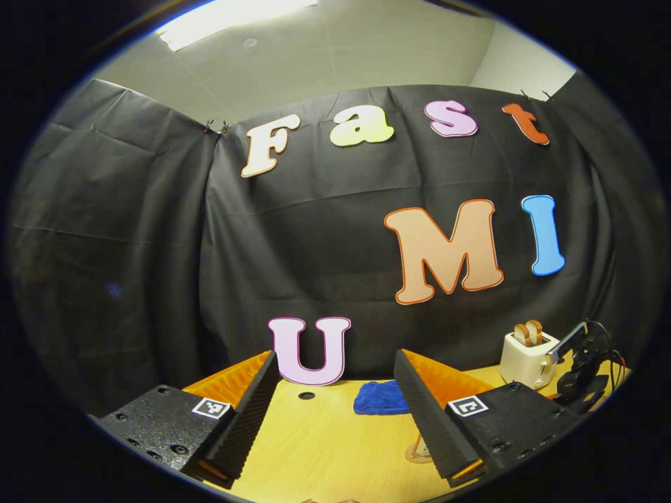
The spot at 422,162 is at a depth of 27 in.
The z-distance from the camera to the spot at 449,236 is 23 in.
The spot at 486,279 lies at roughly 22 in from the camera.
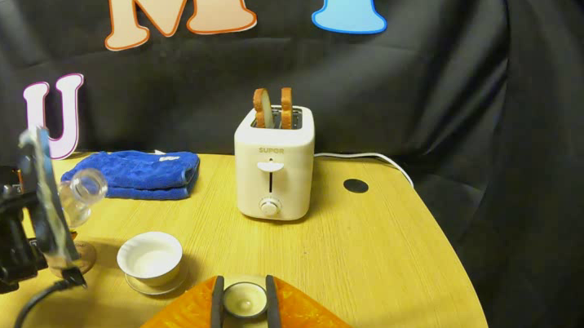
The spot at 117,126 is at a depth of 26 in.
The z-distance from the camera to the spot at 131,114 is 25 in.
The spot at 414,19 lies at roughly 18 in from the camera.
